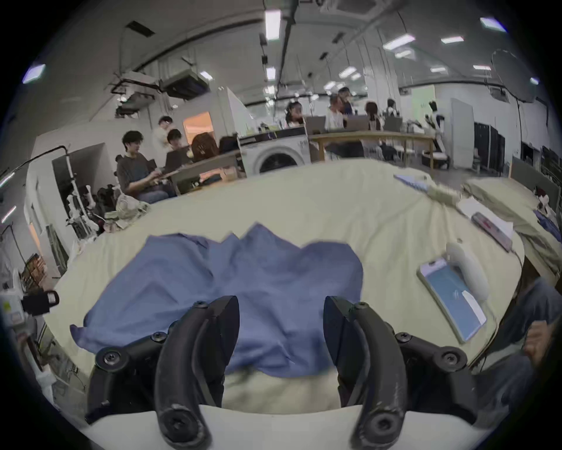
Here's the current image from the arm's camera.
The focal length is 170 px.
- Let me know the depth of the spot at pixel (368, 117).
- Approx. 147.2 centimeters.
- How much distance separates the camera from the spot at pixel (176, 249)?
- Approx. 37.5 centimeters.
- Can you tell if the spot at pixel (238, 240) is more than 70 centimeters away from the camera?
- No.
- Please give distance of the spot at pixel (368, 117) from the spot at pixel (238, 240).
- Approx. 200.1 centimeters.
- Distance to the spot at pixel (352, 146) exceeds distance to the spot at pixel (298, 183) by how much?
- Approx. 127.0 centimeters.
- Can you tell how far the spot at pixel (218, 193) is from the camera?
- Approx. 82.3 centimeters.
